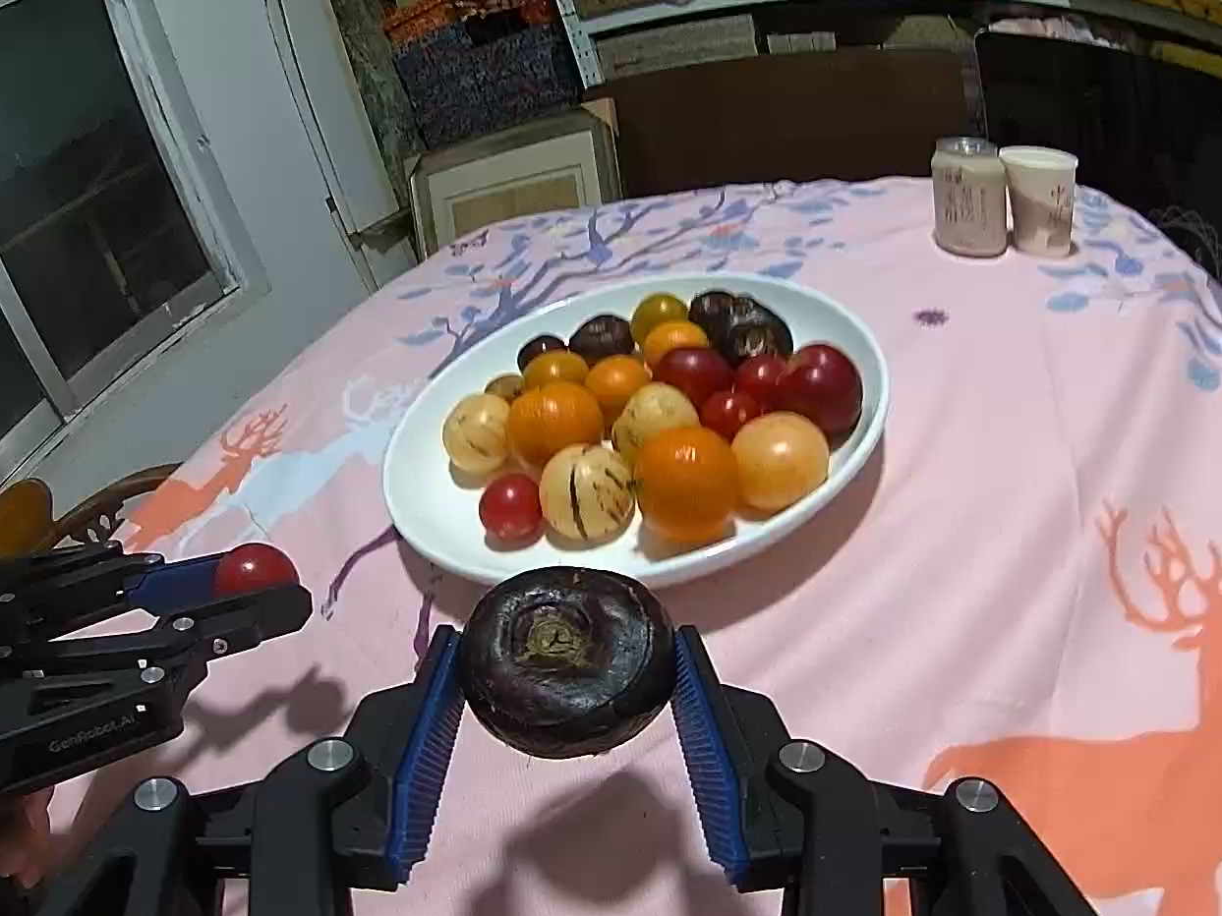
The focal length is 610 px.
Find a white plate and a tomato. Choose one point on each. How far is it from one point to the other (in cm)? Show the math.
White plate: pixel (431, 508), depth ≈ 29.4 cm
Tomato: pixel (507, 508), depth ≈ 25.8 cm
Offset in the image plane ≈ 4.2 cm
Depth offset = 29.4 − 25.8 = 3.6 cm
Straight-line distance = √(offset in the image plane² + depth offset²) = √(4.2² + 3.6²) = 5.5 cm
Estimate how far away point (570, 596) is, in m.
0.12
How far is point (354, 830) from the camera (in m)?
0.06
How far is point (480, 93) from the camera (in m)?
1.44
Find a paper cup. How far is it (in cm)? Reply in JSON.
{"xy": [1043, 176], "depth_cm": 31.2}
